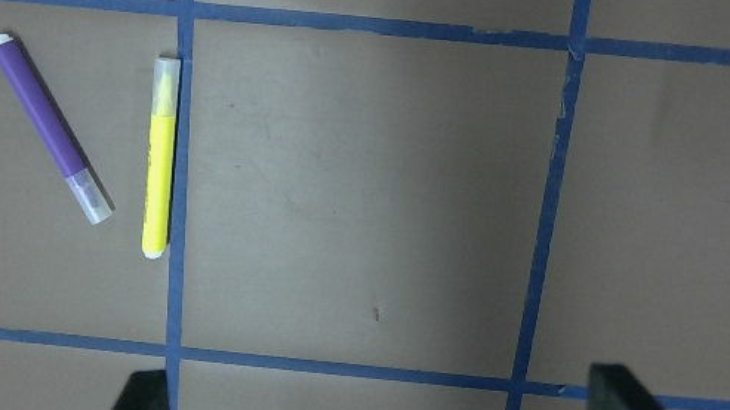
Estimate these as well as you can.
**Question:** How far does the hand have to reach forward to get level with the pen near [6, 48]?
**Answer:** 10.8 in

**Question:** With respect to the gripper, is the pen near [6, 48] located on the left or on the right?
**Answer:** Left

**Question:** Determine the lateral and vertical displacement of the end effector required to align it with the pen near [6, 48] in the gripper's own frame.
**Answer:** Left 8.2 in, up 3.2 in

